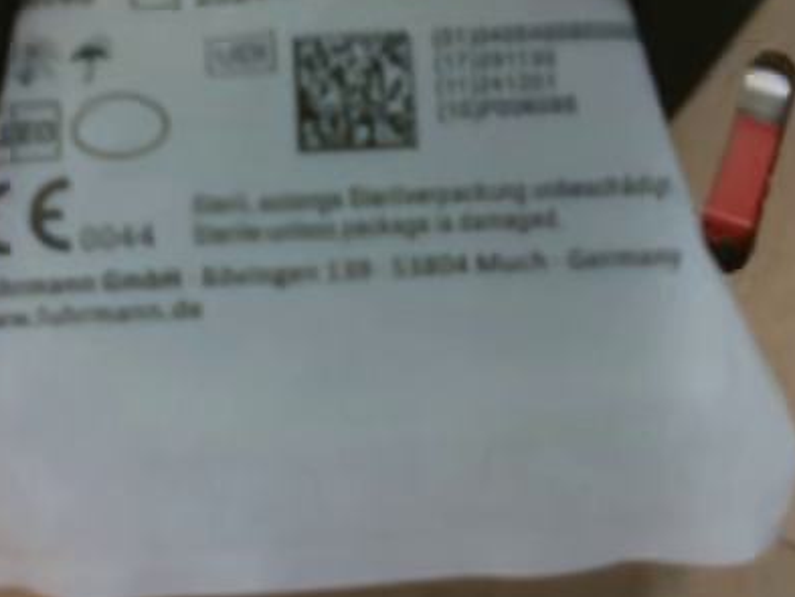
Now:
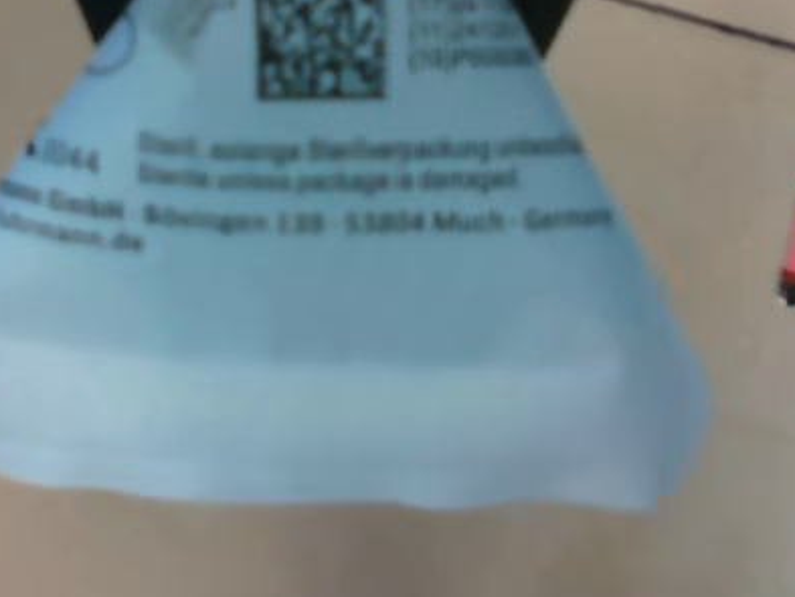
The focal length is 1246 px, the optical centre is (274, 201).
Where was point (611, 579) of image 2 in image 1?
out of view
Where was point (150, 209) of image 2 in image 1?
moved
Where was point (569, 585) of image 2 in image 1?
out of view
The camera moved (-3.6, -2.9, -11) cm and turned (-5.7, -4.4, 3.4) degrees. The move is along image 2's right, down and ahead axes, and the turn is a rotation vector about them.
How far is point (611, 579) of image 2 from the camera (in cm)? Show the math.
Same point in image 1: out of view, so can't triangulate
Estimated depth ≈ 21.1 cm
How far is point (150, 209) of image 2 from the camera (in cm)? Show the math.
Same point in image 1: it moved, so can't triangulate
Estimated depth ≈ 9.0 cm
